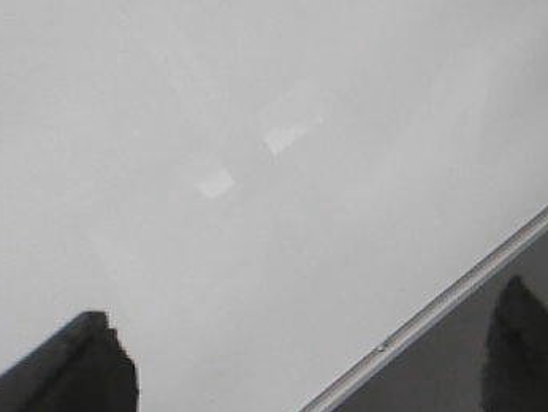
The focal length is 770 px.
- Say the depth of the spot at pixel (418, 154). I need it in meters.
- ~0.407 m
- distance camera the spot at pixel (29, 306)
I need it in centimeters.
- ~33.2 cm
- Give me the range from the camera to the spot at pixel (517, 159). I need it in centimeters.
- ~45.0 cm
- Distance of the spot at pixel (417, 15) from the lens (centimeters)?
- ~36.5 cm
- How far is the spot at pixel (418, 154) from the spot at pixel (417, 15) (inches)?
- ~3.0 in
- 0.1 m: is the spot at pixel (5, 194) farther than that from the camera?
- yep
